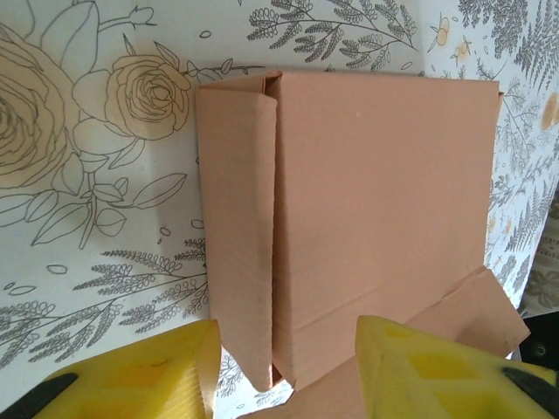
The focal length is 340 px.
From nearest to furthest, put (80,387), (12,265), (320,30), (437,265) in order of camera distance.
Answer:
1. (80,387)
2. (12,265)
3. (320,30)
4. (437,265)

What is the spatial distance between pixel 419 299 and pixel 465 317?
32 mm

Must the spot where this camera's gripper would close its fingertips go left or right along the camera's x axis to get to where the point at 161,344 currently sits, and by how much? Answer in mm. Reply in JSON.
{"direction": "left", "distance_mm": 29}

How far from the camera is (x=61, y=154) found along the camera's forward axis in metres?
0.097

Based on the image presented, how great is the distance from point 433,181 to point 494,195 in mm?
235

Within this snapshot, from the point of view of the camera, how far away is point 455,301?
17.3 centimetres

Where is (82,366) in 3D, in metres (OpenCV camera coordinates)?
(-0.040, 0.031, 0.068)

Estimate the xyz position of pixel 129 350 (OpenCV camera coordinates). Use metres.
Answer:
(-0.033, 0.030, 0.073)

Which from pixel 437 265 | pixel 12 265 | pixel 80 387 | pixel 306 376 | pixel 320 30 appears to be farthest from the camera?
pixel 437 265

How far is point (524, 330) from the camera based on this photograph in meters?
0.179

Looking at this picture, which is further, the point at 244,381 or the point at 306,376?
the point at 244,381

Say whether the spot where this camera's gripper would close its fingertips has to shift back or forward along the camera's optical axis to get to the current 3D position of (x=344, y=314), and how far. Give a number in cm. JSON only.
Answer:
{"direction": "forward", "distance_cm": 3.1}

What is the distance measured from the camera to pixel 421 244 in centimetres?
15.0

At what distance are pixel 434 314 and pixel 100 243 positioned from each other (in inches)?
5.84

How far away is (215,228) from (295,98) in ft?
0.180

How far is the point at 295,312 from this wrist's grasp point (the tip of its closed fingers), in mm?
16

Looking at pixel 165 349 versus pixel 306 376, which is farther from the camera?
pixel 306 376

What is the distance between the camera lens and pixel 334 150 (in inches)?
4.12

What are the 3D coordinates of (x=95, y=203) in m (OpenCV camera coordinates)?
(-0.059, -0.002, 0.106)

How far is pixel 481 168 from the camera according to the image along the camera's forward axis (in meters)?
0.175

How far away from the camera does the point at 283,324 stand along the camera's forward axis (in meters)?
0.111

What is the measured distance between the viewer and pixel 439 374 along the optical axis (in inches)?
2.84

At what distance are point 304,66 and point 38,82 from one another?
0.310ft

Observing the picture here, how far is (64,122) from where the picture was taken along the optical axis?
0.095 meters

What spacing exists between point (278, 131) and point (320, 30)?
0.077 meters

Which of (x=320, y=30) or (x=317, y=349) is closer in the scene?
(x=317, y=349)

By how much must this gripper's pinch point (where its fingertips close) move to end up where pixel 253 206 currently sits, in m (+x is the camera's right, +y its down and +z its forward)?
(-0.010, -0.035, 0.004)
